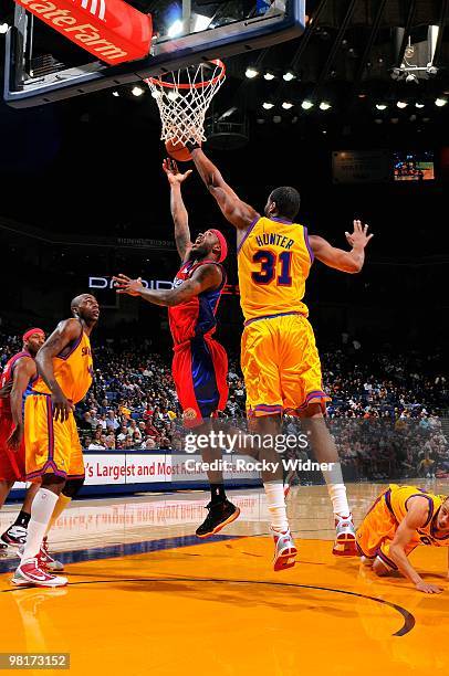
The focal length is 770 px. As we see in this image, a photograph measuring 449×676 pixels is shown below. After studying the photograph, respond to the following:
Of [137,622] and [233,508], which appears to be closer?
[137,622]

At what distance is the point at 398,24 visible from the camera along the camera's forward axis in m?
17.4

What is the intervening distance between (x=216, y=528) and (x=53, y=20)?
4.07 metres

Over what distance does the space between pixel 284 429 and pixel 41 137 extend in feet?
44.3

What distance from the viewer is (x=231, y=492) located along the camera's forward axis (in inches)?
668

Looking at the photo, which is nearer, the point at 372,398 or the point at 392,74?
the point at 392,74

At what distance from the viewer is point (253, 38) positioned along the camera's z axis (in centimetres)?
559

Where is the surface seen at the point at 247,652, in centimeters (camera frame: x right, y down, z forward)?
(11, 147, 359)

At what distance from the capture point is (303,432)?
17.9 metres

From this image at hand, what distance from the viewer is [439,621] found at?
4.21m

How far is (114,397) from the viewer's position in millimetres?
19891

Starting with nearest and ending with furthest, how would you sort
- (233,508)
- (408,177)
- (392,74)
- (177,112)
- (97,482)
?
(233,508), (177,112), (97,482), (392,74), (408,177)

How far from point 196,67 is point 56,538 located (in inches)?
200

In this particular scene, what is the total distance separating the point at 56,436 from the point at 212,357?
134cm

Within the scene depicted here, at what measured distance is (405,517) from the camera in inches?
205

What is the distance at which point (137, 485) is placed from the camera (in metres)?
16.2

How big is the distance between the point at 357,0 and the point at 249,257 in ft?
44.3

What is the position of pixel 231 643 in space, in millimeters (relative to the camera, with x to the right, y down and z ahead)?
(35, 1499, 3756)

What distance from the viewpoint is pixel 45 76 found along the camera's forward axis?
21.2 feet

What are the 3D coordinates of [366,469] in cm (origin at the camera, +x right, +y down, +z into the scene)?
(347, 322, 1869)

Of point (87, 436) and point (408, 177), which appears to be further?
point (408, 177)

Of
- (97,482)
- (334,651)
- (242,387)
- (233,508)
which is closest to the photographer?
(334,651)

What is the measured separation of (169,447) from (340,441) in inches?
162
